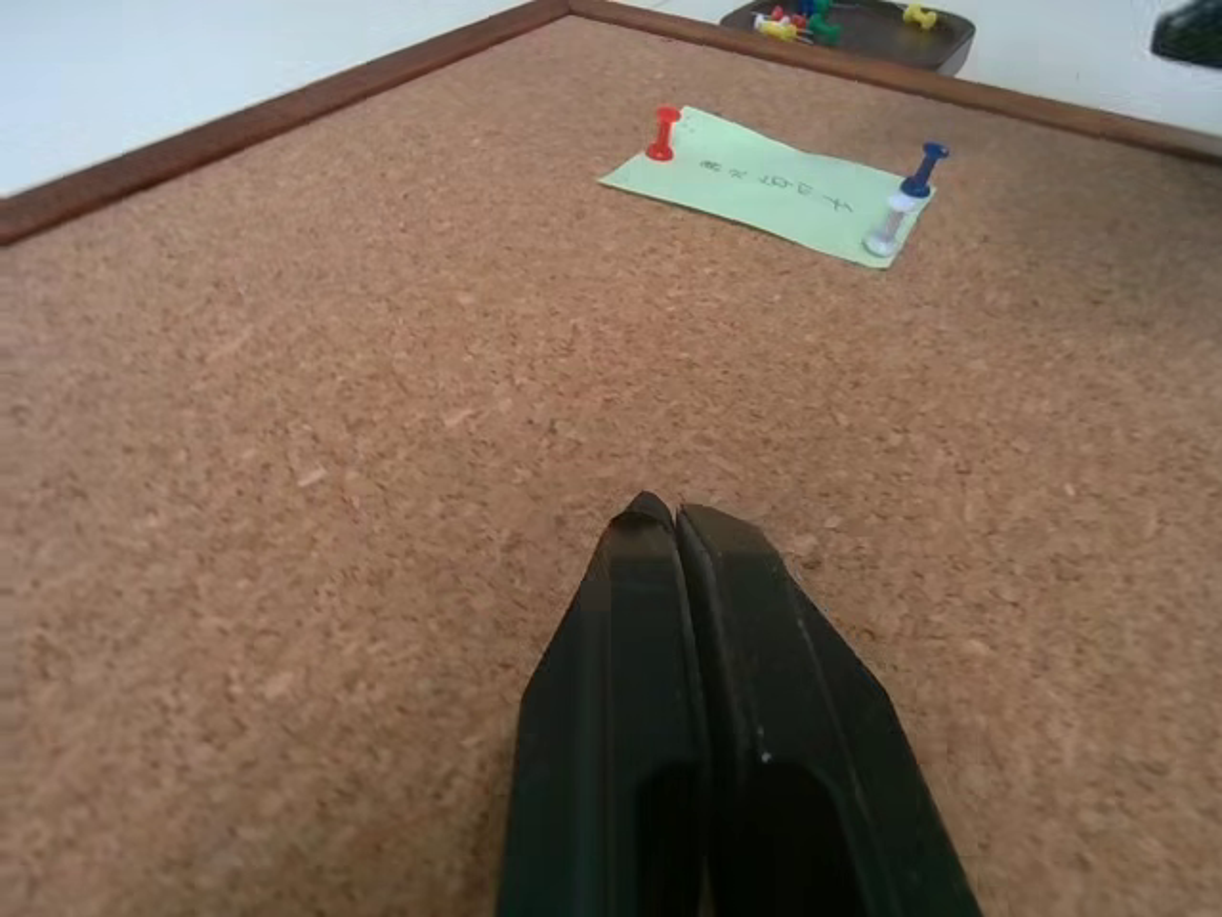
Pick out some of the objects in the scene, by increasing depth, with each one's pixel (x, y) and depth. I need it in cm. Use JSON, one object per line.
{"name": "cork board", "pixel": [319, 436], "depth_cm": 12.5}
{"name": "white push pin", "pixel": [881, 241], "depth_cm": 17.0}
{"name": "blue push pin", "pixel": [915, 186], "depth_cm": 19.4}
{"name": "green paper note", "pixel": [718, 167], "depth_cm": 20.3}
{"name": "red push pin", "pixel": [661, 149], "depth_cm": 20.4}
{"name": "green push pin", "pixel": [820, 31], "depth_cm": 29.2}
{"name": "dark tray", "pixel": [877, 29], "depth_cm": 30.1}

